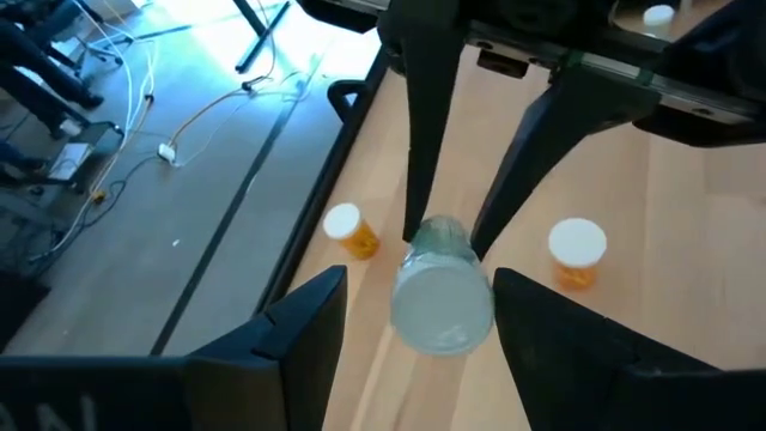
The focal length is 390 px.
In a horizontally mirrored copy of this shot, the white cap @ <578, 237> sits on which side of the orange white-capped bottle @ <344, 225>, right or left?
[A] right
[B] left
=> [B]
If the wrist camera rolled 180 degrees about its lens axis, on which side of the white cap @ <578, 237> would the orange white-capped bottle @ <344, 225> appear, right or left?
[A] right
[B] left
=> [A]
